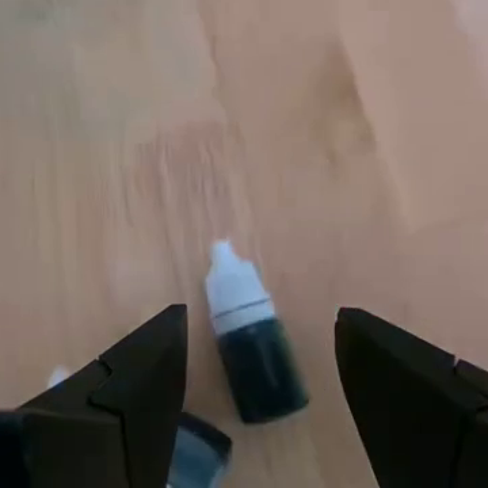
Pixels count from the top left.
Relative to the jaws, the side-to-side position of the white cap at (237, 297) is 0.2 inches to the left.
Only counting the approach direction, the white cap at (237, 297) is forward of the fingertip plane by 0.3 inches.
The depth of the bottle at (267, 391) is 4.3 inches.
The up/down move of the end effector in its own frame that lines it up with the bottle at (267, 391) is 0.7 inches down.
